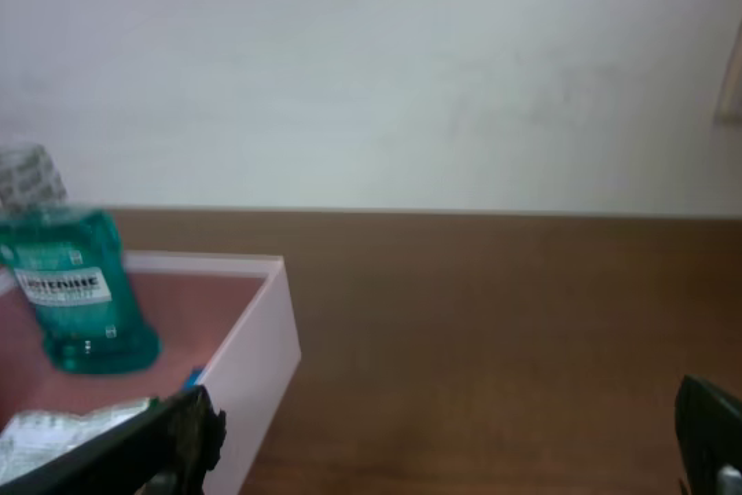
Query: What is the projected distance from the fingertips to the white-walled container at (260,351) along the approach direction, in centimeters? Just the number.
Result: 15.9
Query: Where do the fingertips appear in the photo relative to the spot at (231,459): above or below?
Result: above
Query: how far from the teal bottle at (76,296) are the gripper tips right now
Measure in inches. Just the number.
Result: 12.7
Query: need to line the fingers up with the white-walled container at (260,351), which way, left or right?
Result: left
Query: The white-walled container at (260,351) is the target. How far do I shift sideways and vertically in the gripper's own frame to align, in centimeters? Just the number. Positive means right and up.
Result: -10.8, -10.8
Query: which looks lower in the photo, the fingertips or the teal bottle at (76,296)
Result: the fingertips
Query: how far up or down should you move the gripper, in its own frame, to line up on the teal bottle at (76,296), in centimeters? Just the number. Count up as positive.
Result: -8.7
